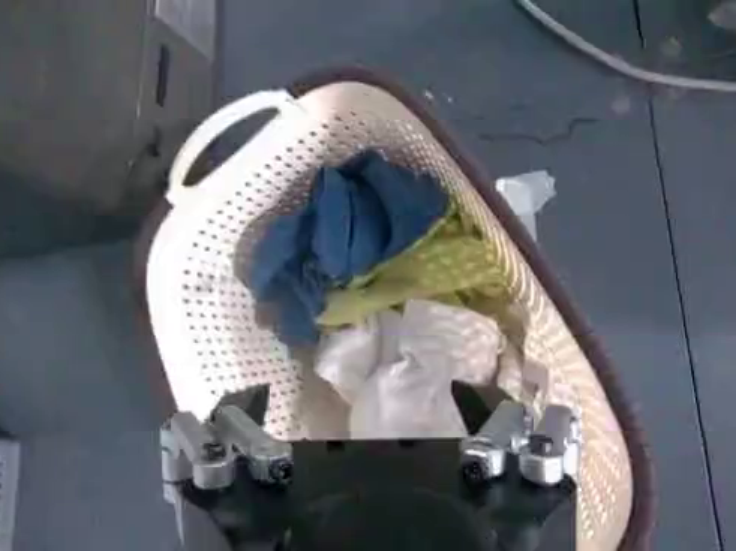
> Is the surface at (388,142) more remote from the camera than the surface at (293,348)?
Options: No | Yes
No
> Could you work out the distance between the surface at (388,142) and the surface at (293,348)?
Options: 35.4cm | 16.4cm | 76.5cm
35.4cm
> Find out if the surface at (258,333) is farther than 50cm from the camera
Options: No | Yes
Yes
